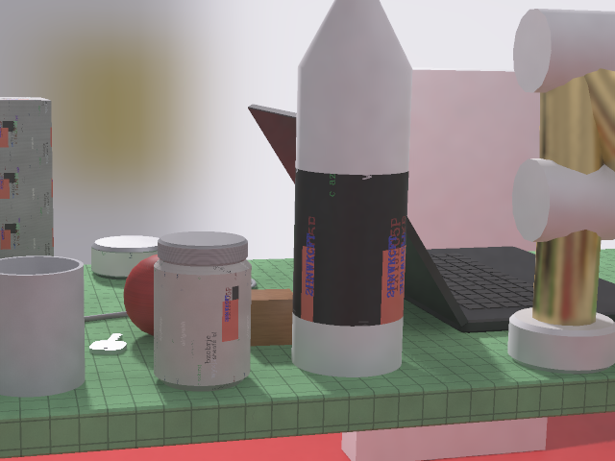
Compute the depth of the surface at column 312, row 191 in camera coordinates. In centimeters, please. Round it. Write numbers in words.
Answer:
eighty centimetres
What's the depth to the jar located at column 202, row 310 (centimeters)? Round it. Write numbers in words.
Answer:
seventy-five centimetres
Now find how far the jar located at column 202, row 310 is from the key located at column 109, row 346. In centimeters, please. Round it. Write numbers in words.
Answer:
fifteen centimetres
